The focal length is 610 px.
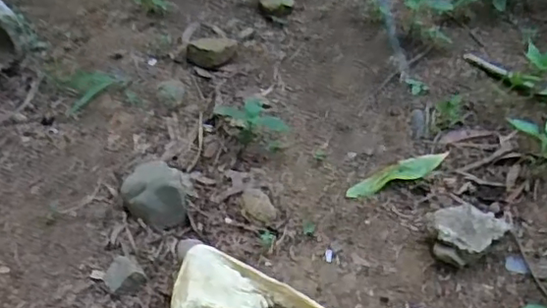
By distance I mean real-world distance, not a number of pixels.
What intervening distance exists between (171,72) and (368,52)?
13.47 inches

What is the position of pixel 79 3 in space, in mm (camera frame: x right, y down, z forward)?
(-384, -297, 1215)

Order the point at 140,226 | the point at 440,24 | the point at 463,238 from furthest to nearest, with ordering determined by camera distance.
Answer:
the point at 440,24 > the point at 140,226 > the point at 463,238

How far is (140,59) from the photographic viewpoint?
1.090m

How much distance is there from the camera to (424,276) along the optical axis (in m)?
0.725

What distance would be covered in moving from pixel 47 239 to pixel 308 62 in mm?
519

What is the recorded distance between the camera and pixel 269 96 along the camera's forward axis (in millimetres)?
995

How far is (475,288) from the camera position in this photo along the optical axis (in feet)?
2.334

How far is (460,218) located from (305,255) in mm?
194

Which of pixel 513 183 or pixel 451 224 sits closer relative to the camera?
pixel 451 224

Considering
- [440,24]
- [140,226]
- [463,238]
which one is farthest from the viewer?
[440,24]

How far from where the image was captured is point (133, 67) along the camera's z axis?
1072 millimetres

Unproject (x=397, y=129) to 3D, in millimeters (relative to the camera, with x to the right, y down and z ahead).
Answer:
(187, -37, 916)

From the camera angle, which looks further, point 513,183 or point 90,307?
point 513,183

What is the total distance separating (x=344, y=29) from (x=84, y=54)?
470mm

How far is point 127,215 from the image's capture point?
30.92 inches

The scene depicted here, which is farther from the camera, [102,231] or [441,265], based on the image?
[102,231]

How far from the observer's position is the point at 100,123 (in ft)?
3.175

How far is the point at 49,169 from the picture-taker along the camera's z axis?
894 mm

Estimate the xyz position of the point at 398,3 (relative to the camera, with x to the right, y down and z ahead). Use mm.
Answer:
(228, -274, 1111)

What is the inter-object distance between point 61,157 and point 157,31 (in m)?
0.349

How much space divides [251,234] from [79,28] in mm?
611

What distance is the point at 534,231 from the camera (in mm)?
760
